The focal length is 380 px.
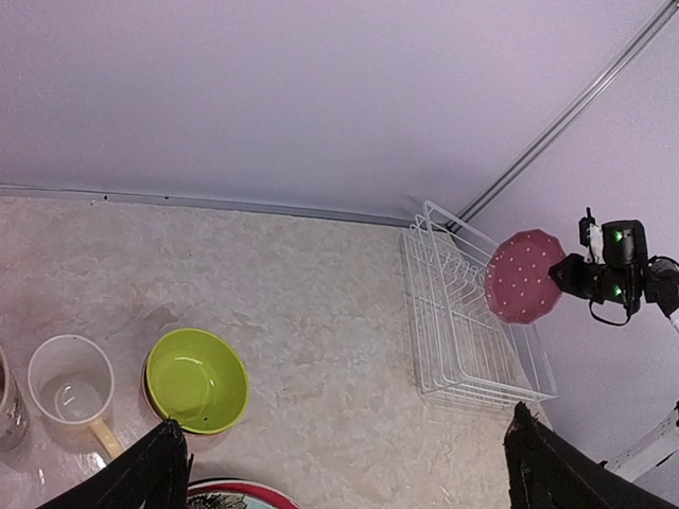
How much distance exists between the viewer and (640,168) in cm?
66.5

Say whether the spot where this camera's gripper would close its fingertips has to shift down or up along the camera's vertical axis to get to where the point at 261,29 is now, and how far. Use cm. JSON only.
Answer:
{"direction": "up", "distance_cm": 33.2}

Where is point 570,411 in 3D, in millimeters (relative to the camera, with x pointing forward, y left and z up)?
(770, -582, -397)

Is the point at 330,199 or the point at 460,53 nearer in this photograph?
the point at 460,53

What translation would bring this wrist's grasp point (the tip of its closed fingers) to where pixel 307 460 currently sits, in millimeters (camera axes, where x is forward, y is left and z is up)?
(329, 43, -208)

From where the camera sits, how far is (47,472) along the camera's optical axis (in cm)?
24.8

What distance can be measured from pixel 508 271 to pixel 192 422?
638 millimetres

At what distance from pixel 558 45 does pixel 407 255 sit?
56.7cm

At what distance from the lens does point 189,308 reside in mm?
466

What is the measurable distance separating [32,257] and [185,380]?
260 millimetres

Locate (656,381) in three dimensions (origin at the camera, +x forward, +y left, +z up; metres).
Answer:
(0.606, -0.719, -0.287)

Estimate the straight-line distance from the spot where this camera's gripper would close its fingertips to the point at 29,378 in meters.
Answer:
0.292

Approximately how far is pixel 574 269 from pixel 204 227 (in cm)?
61.0

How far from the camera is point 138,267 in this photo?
45.5 centimetres

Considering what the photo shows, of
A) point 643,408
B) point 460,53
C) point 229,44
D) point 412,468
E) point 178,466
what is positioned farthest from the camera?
point 643,408

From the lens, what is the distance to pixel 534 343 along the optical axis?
86.7cm

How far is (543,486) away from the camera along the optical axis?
71 millimetres

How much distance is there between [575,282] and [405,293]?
1.083 feet

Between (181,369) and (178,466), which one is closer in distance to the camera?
(178,466)

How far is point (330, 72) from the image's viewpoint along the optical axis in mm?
501

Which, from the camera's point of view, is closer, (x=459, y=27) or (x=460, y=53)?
(x=459, y=27)

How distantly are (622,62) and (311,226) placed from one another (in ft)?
2.831

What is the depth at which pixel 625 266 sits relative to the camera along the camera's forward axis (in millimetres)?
437

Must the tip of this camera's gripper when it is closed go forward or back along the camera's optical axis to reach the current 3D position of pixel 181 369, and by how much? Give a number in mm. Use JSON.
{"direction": "forward", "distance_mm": 280}

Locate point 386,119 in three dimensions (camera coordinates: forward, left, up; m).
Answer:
(0.626, -0.081, 0.238)

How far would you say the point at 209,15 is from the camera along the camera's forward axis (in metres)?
0.359

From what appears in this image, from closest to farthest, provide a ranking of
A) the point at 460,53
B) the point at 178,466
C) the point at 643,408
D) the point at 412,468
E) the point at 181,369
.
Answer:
the point at 178,466, the point at 181,369, the point at 412,468, the point at 460,53, the point at 643,408
